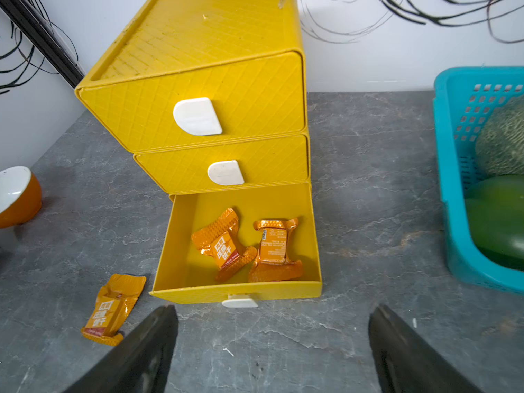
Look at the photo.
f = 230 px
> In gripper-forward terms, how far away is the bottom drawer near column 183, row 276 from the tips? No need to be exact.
16 centimetres
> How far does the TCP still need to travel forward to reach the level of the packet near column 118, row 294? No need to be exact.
16 centimetres
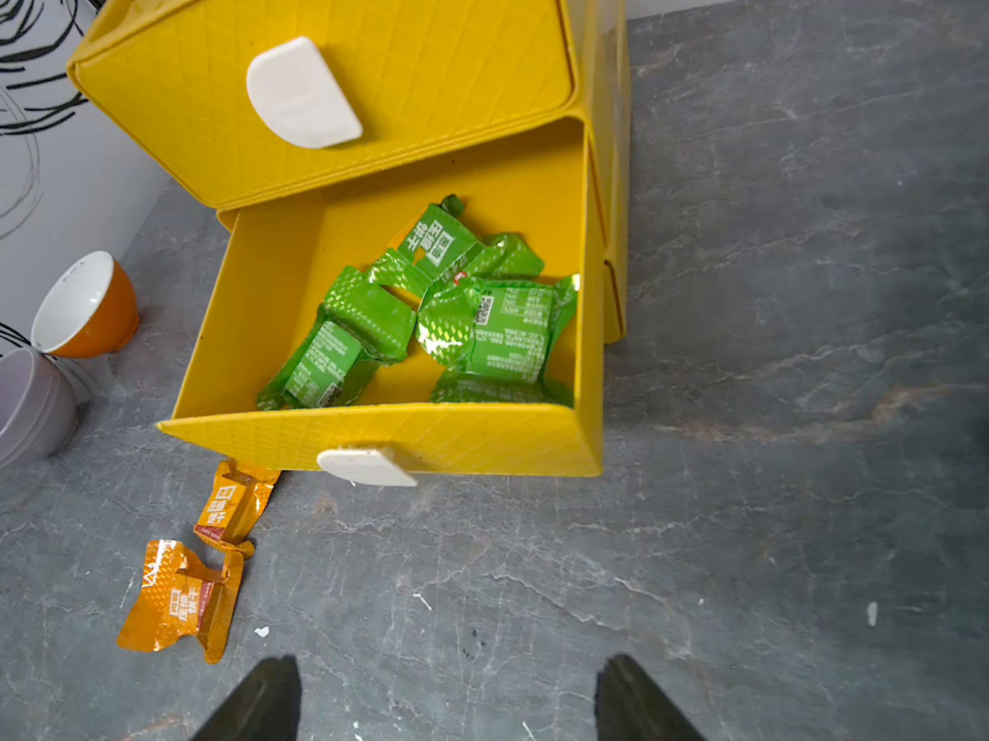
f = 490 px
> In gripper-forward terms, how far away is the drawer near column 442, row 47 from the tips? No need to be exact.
13 centimetres
